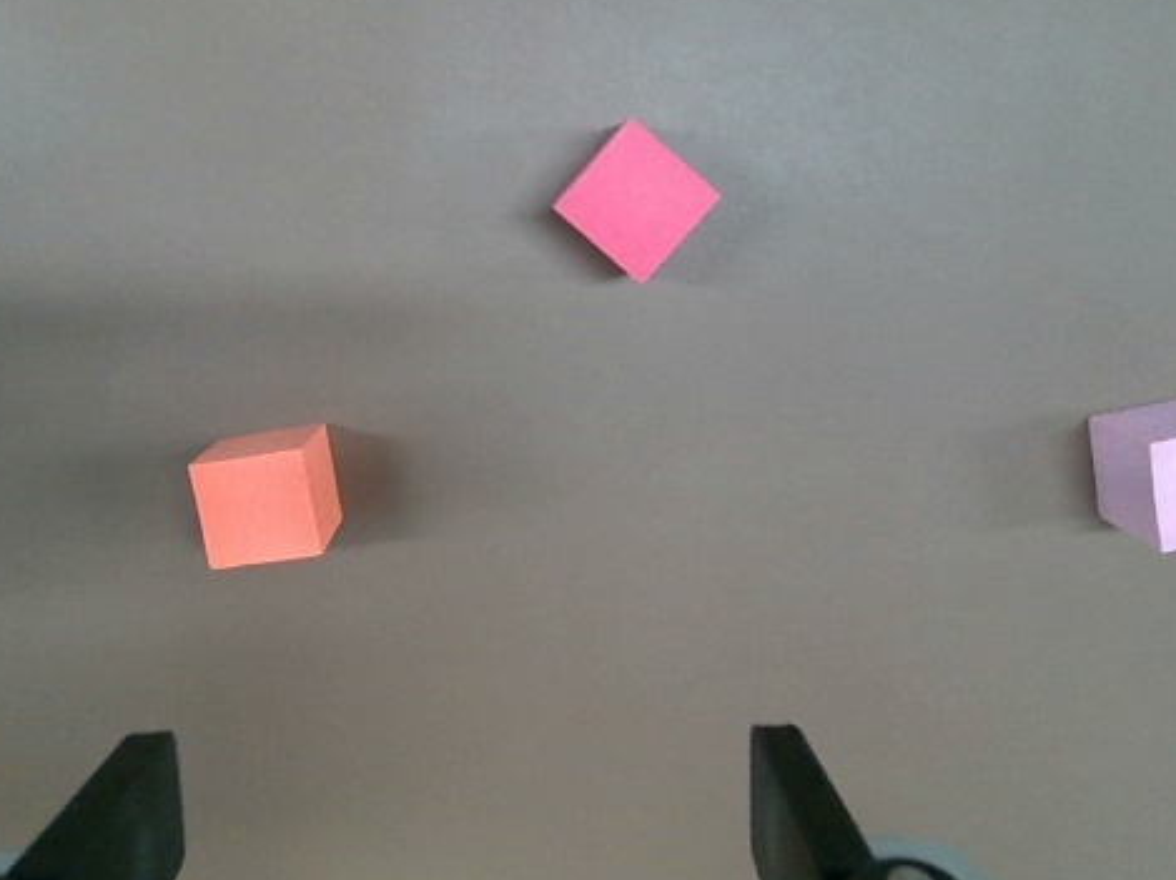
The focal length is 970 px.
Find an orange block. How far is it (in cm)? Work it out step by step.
Location: (262, 485)
Endpoints: (255, 433), (277, 560)
Size in the image = sqrt((277 - 255)**2 + (560 - 433)**2) = 129 px
True size ~ 7.1 cm
Distance from the camera = focal length * true size / size in the image = 970 * 7.1 / 129 = 53.4 cm
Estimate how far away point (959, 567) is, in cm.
57.8
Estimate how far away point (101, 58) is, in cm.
52.2
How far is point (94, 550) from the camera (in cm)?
57.8
